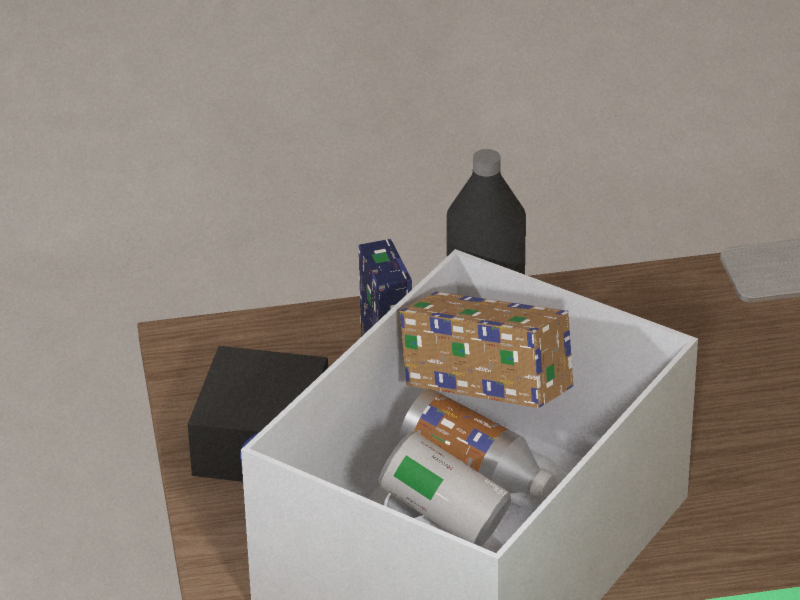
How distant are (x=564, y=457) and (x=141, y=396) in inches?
48.36

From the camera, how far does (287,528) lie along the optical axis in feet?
8.75

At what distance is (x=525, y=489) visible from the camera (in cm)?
275.2

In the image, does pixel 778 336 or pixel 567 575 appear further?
pixel 778 336

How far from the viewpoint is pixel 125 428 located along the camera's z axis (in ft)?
13.07

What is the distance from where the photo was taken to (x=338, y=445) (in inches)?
110.58

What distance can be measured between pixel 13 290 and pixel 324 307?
47.09 inches

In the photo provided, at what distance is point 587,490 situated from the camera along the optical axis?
8.687ft

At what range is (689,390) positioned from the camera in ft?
9.20

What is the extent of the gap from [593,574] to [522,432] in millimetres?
294

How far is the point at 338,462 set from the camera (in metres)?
2.82

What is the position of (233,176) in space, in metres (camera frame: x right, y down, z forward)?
(-0.283, -0.210, 4.511)

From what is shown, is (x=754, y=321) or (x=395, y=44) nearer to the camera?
(x=754, y=321)

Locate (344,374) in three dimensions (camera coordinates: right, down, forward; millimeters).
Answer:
(-58, 78, 2767)

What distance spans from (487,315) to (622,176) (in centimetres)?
177.3

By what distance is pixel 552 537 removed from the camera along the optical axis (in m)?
2.61

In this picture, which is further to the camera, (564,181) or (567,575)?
(564,181)
